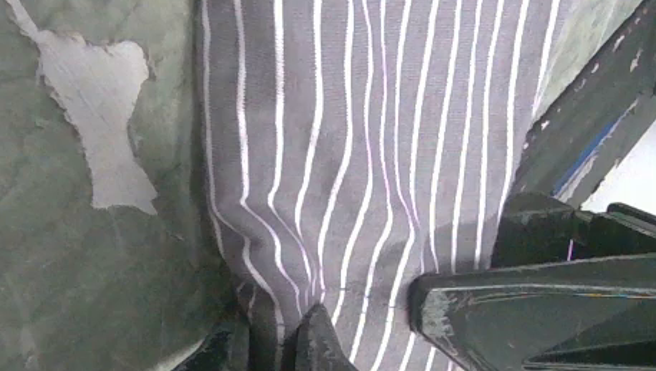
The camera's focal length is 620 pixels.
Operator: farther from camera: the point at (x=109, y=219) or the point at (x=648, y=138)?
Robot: The point at (x=648, y=138) is deeper.
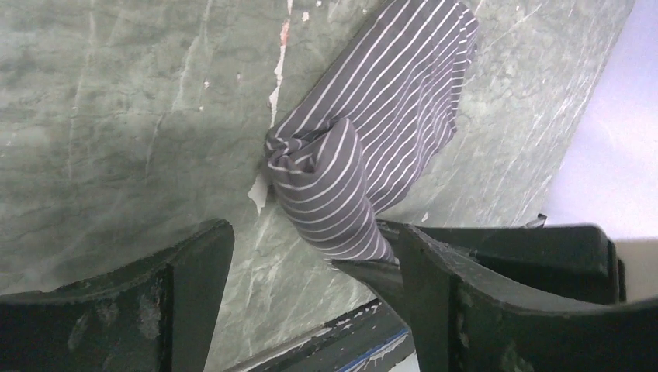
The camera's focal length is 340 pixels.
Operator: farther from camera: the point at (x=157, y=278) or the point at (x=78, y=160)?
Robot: The point at (x=78, y=160) is deeper.
